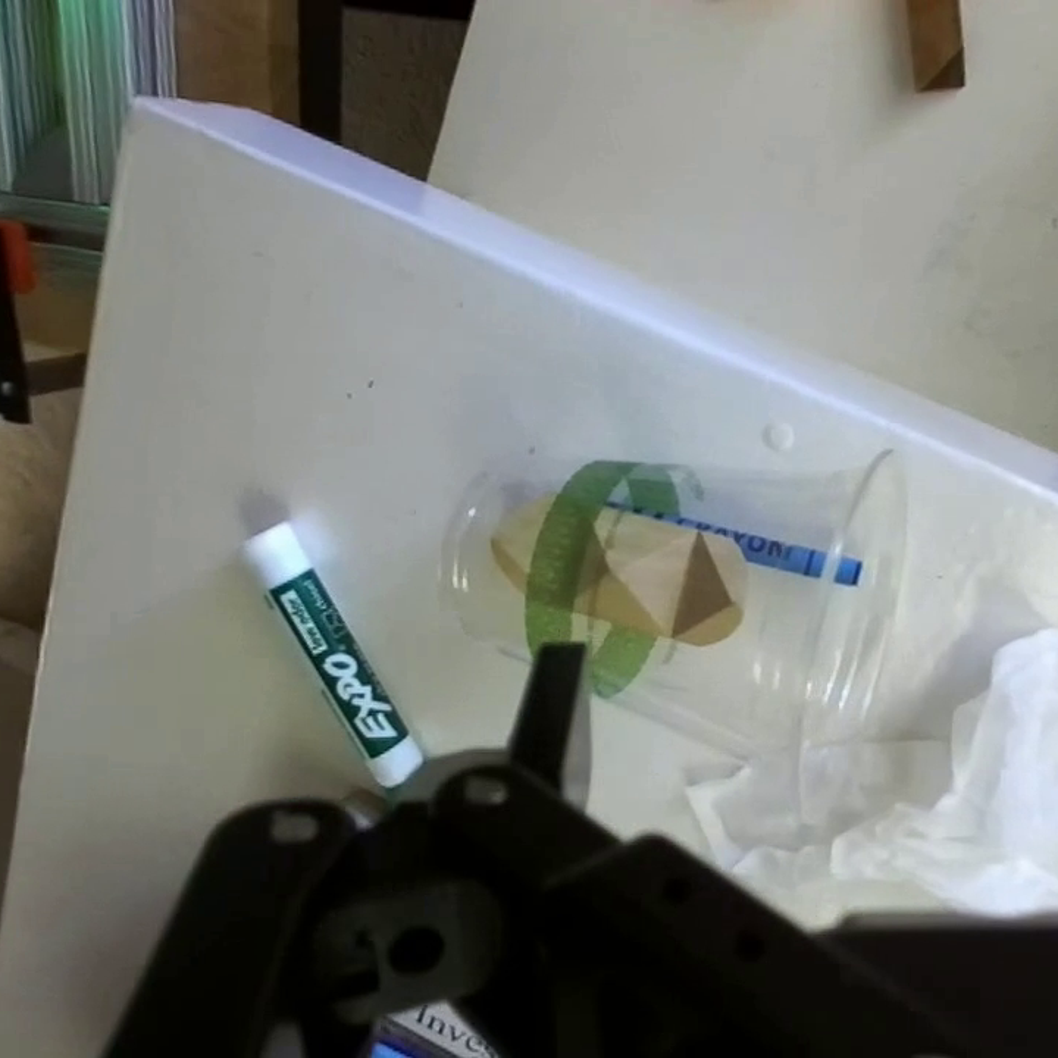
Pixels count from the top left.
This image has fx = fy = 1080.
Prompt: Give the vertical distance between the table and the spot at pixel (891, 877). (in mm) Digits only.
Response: 28

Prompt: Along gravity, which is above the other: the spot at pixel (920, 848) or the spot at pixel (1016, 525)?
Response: spot at pixel (920, 848)

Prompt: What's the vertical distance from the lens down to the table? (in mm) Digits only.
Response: 300

